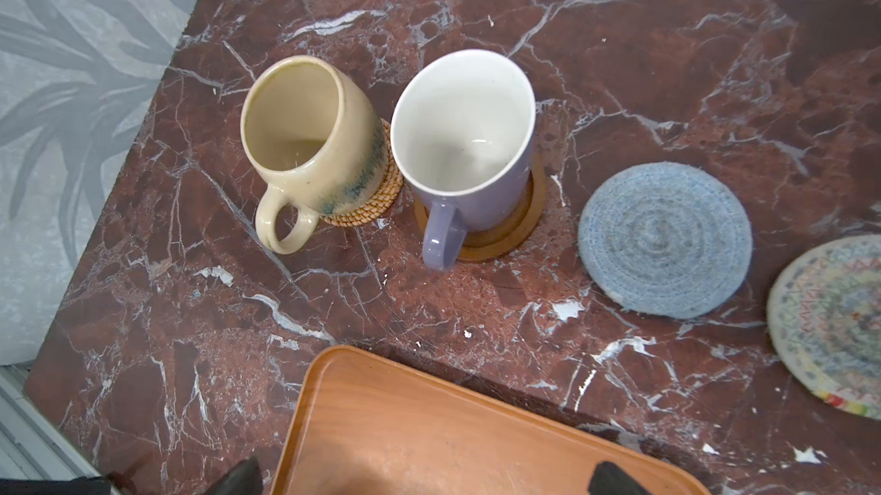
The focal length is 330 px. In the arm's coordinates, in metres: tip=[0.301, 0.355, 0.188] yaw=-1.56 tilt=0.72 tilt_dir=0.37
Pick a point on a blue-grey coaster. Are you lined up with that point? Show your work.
Blue-grey coaster: at (664, 228)
Going straight down, the gripper lands at: (484, 401)
Error right in the image ≈ 0.133 m
Error up in the image ≈ 0.116 m
Image right, in the arm's axes = (cos(yaw), sin(yaw)) = (cos(-1.56), sin(-1.56)) = (0.011, -1.000)
Image up, in the arm's axes = (-sin(yaw), cos(yaw)) = (1.000, 0.011)
Move = error right × image right + error up × image up = 0.133 × (0.011, -1.000) + 0.116 × (1.000, 0.011) = (0.117, -0.132) m
New position = tip + move = (0.301, 0.355) + (0.117, -0.132) = (0.418, 0.223) m
Length of the move = √(0.117² + (-0.132)²) = 0.176 m
Lined up (within 0.02 m)? 0.176 ≥ 0.02, so no
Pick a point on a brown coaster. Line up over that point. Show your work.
Brown coaster: at (487, 244)
Going straight down, the gripper lands at: (484, 401)
Error right in the image ≈ 0.008 m
Error up in the image ≈ 0.115 m
Image right, in the arm's axes = (cos(yaw), sin(yaw)) = (cos(-1.56), sin(-1.56)) = (0.011, -1.000)
Image up, in the arm's axes = (-sin(yaw), cos(yaw)) = (1.000, 0.011)
Move = error right × image right + error up × image up = 0.008 × (0.011, -1.000) + 0.115 × (1.000, 0.011) = (0.115, -0.007) m
New position = tip + move = (0.301, 0.355) + (0.115, -0.007) = (0.416, 0.348) m
Length of the move = √(0.115² + (-0.007)²) = 0.115 m
Already lined up (within 0.02 m)? 0.115 ≥ 0.02, so no
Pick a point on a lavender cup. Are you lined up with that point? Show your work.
Lavender cup: at (464, 111)
Going straight down, the gripper lands at: (484, 401)
Error right in the image ≈ 0.001 m
Error up in the image ≈ 0.193 m
Image right, in the arm's axes = (cos(yaw), sin(yaw)) = (cos(-1.56), sin(-1.56)) = (0.011, -1.000)
Image up, in the arm's axes = (-sin(yaw), cos(yaw)) = (1.000, 0.011)
Move = error right × image right + error up × image up = 0.001 × (0.011, -1.000) + 0.193 × (1.000, 0.011) = (0.193, 0.001) m
New position = tip + move = (0.301, 0.355) + (0.193, 0.001) = (0.494, 0.356) m
Length of the move = √(0.193² + 0.001²) = 0.193 m
Lined up (within 0.02 m)? 0.193 ≥ 0.02, so no
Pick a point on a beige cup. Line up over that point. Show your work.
Beige cup: at (310, 123)
Going straight down, the gripper lands at: (484, 401)
Error right in the image ≈ -0.135 m
Error up in the image ≈ 0.219 m
Image right, in the arm's axes = (cos(yaw), sin(yaw)) = (cos(-1.56), sin(-1.56)) = (0.011, -1.000)
Image up, in the arm's axes = (-sin(yaw), cos(yaw)) = (1.000, 0.011)
Move = error right × image right + error up × image up = -0.135 × (0.011, -1.000) + 0.219 × (1.000, 0.011) = (0.218, 0.137) m
New position = tip + move = (0.301, 0.355) + (0.218, 0.137) = (0.519, 0.492) m
Length of the move = √(0.218² + 0.137²) = 0.257 m
Already lined up (within 0.02 m)? 0.257 ≥ 0.02, so no
